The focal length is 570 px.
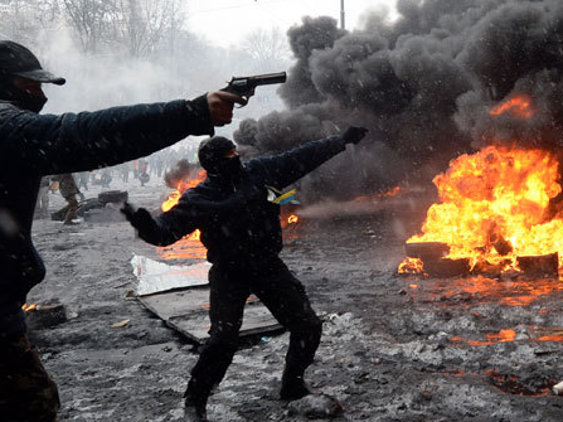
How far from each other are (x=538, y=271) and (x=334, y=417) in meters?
5.03

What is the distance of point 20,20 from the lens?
33.2m

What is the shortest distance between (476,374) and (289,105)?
16.3 metres

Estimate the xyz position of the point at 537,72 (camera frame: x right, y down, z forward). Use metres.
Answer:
(5.05, -2.74, 11.15)

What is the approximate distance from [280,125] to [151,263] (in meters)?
7.02

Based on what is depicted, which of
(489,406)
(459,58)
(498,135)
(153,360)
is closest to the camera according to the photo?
(489,406)

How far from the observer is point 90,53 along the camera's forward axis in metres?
32.7

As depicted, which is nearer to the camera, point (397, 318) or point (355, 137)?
point (355, 137)

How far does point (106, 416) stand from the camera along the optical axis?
4048 mm

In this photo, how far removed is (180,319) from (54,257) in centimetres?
554

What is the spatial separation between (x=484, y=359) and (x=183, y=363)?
255cm

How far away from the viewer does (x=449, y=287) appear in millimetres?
7294

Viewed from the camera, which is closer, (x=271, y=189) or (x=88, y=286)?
(x=271, y=189)

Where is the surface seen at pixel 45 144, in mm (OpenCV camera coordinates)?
(-645, -183, 1594)

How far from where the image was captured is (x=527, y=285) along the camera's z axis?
7.10 meters

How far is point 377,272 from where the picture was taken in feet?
27.3

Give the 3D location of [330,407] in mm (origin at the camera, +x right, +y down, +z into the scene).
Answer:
(318, 1268, 3680)

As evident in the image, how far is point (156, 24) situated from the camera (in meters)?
35.4

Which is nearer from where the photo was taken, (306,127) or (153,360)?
(153,360)

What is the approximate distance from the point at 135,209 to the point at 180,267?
5.60 m

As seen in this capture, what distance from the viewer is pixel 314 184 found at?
15.0 meters

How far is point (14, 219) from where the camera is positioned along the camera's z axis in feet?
5.98

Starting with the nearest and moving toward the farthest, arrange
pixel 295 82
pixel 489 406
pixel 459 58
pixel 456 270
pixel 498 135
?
pixel 489 406 < pixel 456 270 < pixel 498 135 < pixel 459 58 < pixel 295 82
